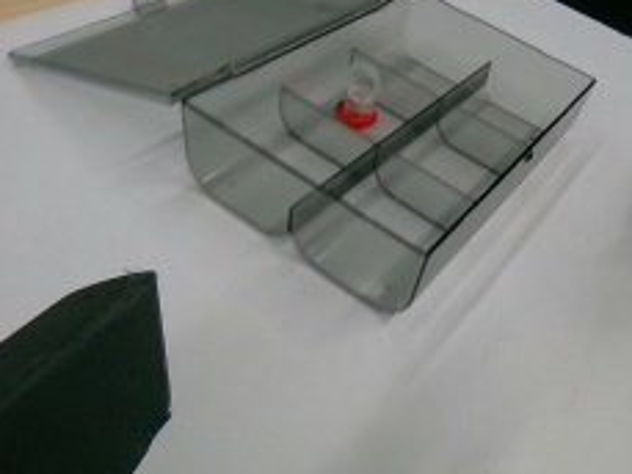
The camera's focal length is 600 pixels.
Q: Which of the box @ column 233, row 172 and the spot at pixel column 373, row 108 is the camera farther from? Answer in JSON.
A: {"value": "spot at pixel column 373, row 108"}
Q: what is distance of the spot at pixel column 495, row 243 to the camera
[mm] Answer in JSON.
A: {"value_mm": 283}
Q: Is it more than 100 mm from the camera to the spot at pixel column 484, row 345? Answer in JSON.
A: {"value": true}
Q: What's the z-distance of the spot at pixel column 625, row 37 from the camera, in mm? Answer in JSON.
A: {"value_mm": 447}
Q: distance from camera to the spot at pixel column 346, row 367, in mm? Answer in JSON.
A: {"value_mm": 231}
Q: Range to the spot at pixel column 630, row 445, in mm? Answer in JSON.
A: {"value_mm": 217}
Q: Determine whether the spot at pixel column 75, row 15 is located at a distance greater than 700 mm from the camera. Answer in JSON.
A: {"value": false}
